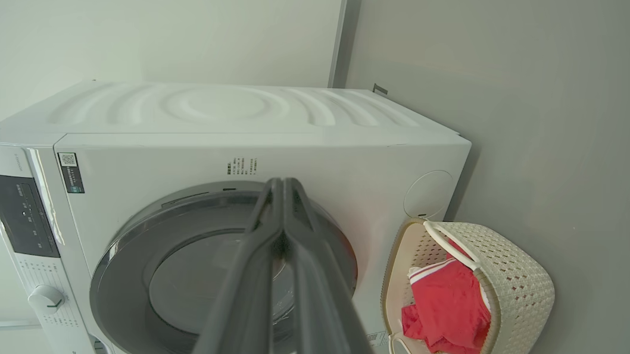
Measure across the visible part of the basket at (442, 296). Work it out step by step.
Actual size: about 27.1 cm
Edges: (381, 296), (554, 296)
Apparent size = 554 - 381 = 173 px
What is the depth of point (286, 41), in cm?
91.3
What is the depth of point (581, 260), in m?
0.363
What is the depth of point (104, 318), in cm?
46.9
